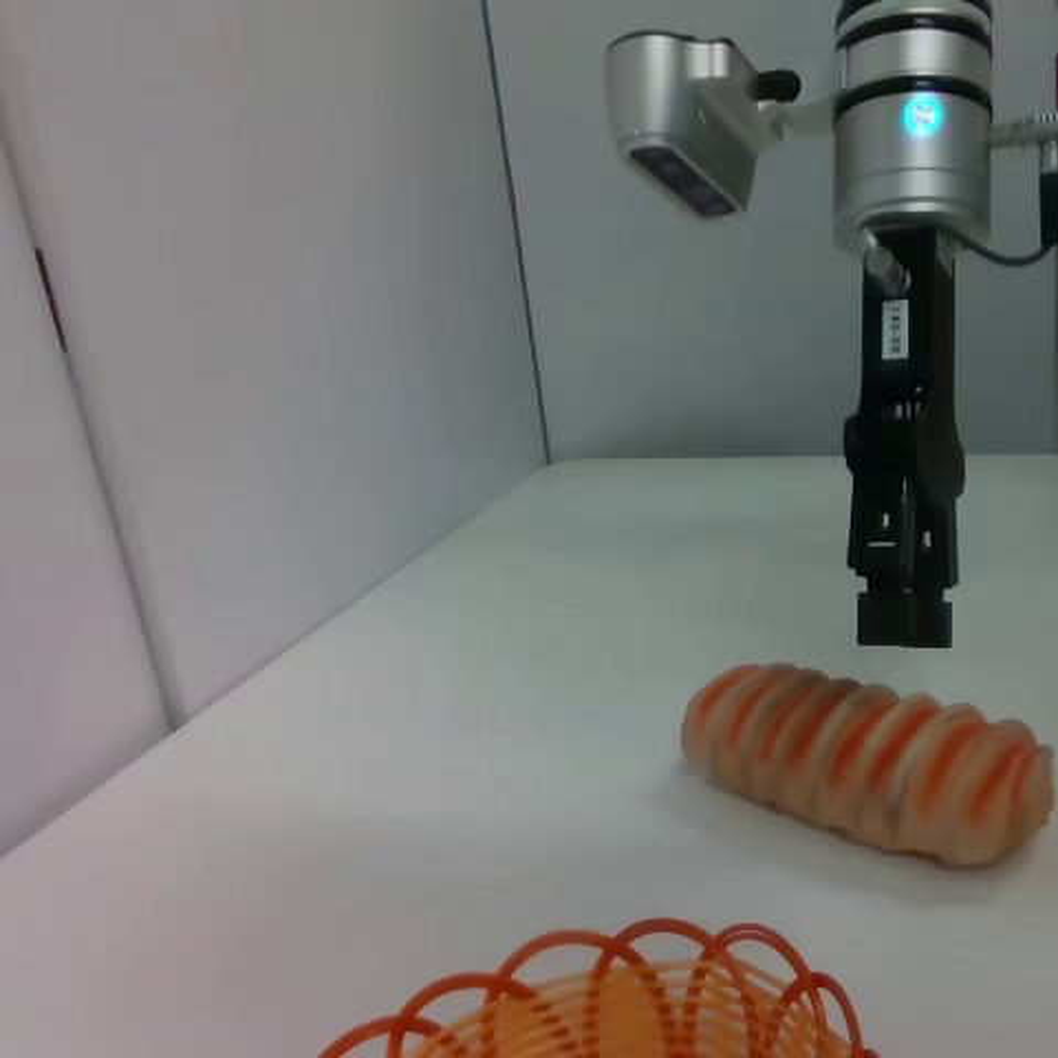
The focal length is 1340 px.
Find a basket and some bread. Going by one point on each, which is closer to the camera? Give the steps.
Basket: at (708, 1003), depth ≈ 35.5 cm
Bread: at (913, 772), depth ≈ 44.3 cm
Depths: 35.5 < 44.3
Closer: basket
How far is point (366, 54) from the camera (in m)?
0.743
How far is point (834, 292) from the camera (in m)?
0.893
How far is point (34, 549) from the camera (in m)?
0.544
